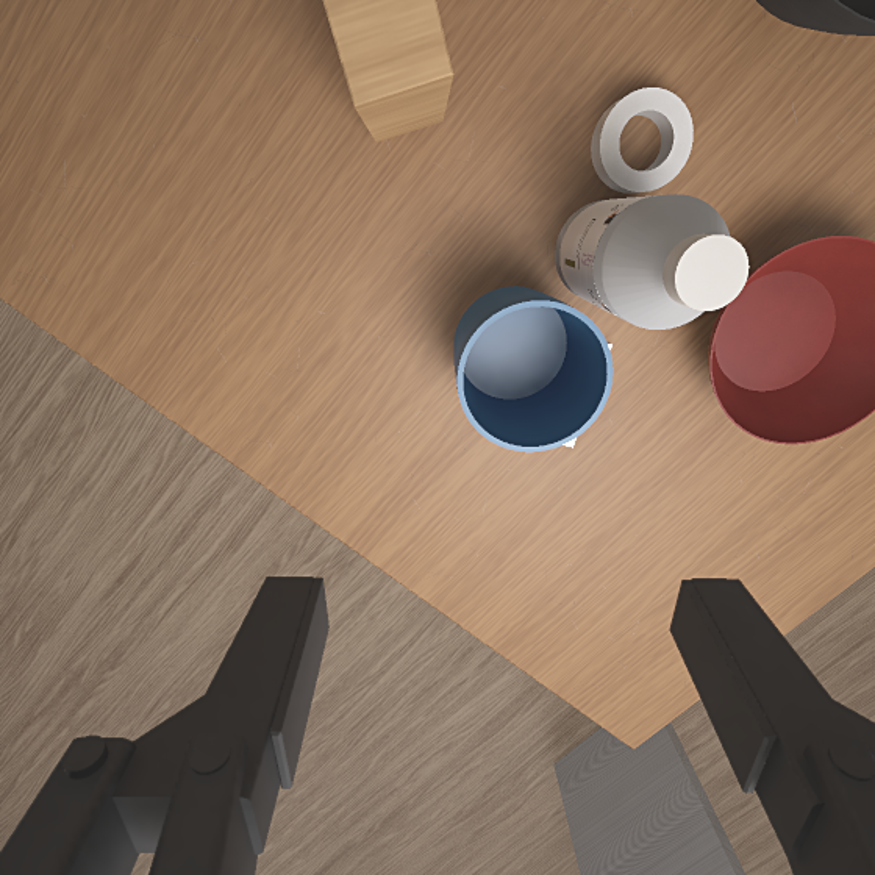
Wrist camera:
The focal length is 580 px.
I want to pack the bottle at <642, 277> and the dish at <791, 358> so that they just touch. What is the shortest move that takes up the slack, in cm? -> 3.8
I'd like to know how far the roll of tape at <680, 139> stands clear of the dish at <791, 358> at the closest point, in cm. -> 7.3
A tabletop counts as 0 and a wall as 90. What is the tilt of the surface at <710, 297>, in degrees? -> 0
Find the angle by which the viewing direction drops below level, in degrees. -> 69
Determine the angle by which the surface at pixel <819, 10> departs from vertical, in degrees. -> 11
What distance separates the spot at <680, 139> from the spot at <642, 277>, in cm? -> 13.6
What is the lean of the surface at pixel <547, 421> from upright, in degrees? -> 1
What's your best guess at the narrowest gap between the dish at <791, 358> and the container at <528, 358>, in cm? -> 7.3
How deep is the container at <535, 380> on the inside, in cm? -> 8.4
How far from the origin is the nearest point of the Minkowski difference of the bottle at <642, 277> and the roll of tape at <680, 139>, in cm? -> 0.5
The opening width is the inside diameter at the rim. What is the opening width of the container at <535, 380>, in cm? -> 7.9
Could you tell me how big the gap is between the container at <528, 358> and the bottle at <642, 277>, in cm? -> 1.0
